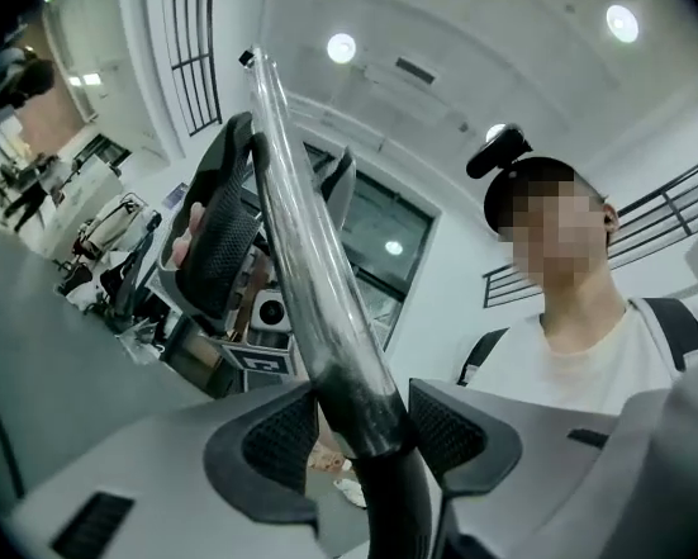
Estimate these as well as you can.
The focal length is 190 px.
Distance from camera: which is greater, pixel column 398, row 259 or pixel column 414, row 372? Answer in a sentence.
In terms of distance to the camera, between pixel column 398, row 259 and pixel column 414, row 372 the larger belongs to pixel column 398, row 259.
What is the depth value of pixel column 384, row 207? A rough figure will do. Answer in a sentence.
Relative to the camera, pixel column 384, row 207 sits at a depth of 368 centimetres.
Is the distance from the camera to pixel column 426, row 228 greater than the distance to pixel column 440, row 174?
yes
